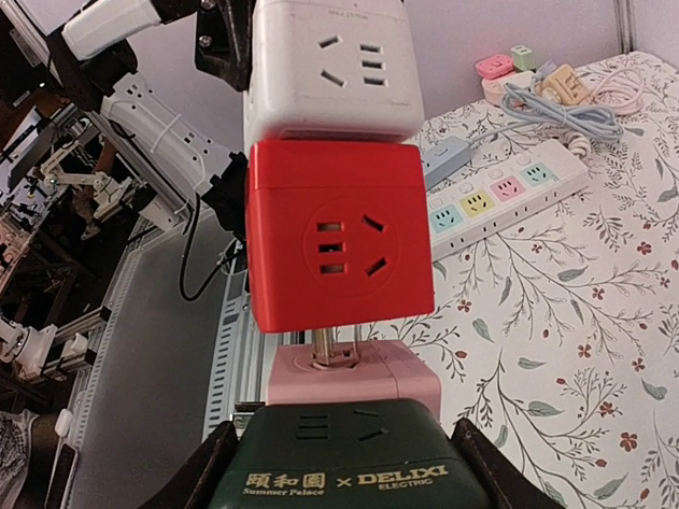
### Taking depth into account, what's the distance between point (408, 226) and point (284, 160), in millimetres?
41 mm

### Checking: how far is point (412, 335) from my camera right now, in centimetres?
37.0 cm

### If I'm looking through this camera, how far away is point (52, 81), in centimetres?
33.3 cm

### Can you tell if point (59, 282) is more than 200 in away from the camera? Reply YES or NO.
NO

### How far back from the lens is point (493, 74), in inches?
21.3 in

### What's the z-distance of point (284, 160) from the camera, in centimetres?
10.0 cm

